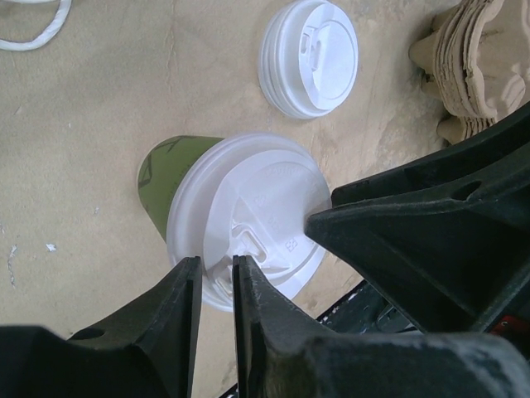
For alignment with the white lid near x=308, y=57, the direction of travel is right.
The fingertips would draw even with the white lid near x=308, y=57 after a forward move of 170 millimetres.
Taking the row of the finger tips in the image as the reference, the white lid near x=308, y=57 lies above it.
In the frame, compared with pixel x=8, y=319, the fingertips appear higher.
